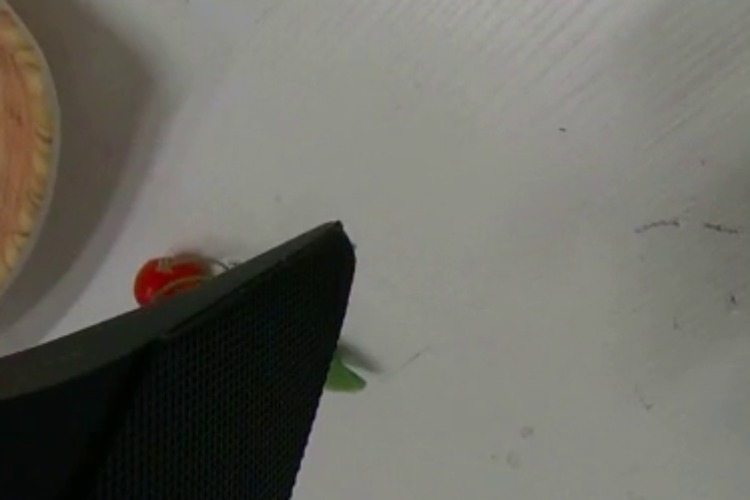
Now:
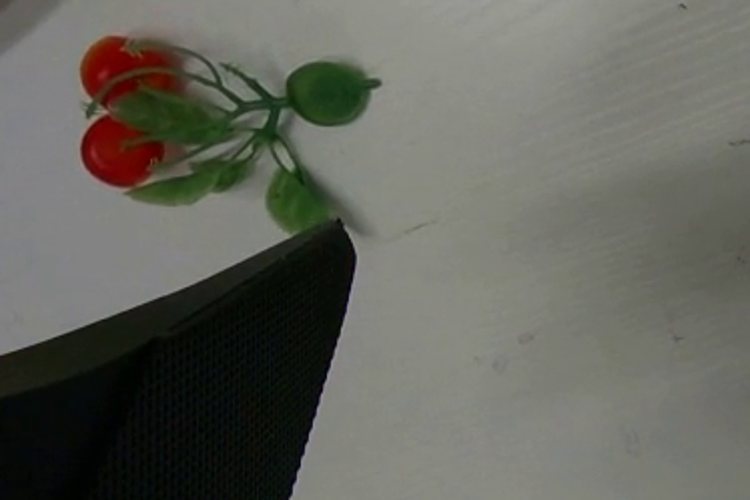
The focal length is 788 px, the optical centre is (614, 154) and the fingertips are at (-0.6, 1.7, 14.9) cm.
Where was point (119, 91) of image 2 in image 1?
[161, 298]
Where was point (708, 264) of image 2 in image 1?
[651, 336]
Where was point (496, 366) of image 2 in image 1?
[510, 460]
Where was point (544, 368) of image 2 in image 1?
[549, 454]
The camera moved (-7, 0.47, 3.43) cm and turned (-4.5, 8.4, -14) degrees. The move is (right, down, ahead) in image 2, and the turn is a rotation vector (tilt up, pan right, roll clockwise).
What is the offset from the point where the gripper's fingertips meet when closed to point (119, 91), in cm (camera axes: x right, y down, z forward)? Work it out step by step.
In image 1: (161, 298)
Lens distortion: small
With the camera's turn undone = (161, 298) rotated by (4.5, -8.4, 14) degrees = (-21, 108)
Parallax in x = -21 − 119 = -140 px
Pixels from centre = -21 − 614 = -635 px
Depth = (focal length × move right − pixels from centre × move ahead) / parallax = (788 × (-7) − (-635) × 3.43) / (-140) = (-5516 − (-2178.05)) / (-140) = -3337.95 / (-140) = 23.8 cm
Right of the camera ≈ -15.1 cm
Down from the camera ≈ -1.9 cm
Offset = (right, down, depth) − fingertips = (-15.1, -1.9, 23.8) − (-0.6, 1.7, 14.9) = (-14.5, -3.6, 8.9) cm
Would closing now pinch that exact spot? no
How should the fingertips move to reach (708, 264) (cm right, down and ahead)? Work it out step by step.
In image 1: (651, 336)
Lens distortion: small
With the camera's turn undone = (651, 336) rotated by (4.5, -8.4, 14) degrees = (499, 263)
Parallax in x = 499 − 708 = -209 px
Pixels from centre = 499 − 614 = -115 px
Depth = (focal length × move right − pixels from centre × move ahead) / parallax = (788 × (-7) − (-115) × 3.43) / (-209) = (-5516 − (-394.45)) / (-209) = -5121.55 / (-209) = 24.5 cm
Right of the camera = (x − centre x) × depth / focal length = (708 − 614) × 24.5 / 788 = 2.9 cm
Down from the camera = (y − centre y) × depth / focal length = (264 − 154) × 24.5 / 788 = 3.4 cm
Offset = (right, down, depth) − fingertips = (2.9, 3.4, 24.5) − (-0.6, 1.7, 14.9) = (3.5, 1.7, 9.6) cm
Would closing now pinch that exact spot? no
